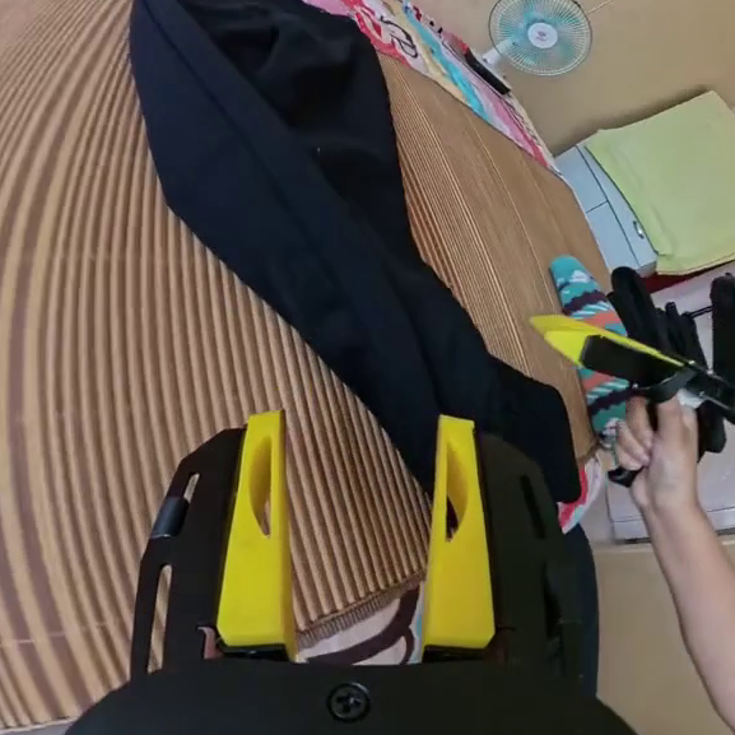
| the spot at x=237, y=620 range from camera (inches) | 2.2 |
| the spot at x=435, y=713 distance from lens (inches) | 1.5 |
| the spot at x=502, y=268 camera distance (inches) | 21.7 |
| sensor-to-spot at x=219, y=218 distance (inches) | 9.6 |
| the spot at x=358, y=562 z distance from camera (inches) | 8.9 |
